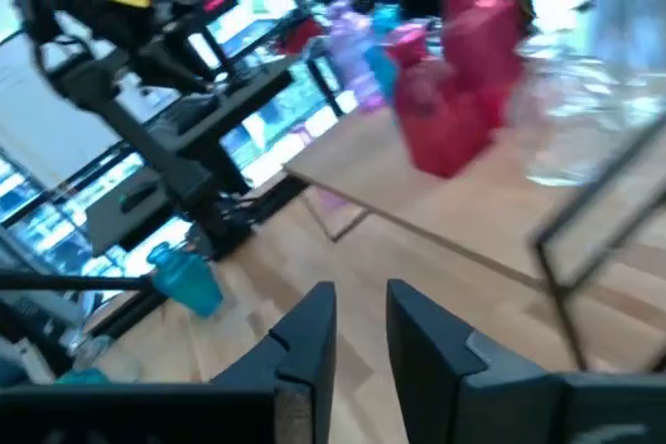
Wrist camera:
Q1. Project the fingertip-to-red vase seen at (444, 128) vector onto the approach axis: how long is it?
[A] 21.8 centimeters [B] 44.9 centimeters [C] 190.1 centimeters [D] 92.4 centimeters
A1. A

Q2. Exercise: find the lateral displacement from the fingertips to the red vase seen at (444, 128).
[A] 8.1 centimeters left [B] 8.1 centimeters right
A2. B

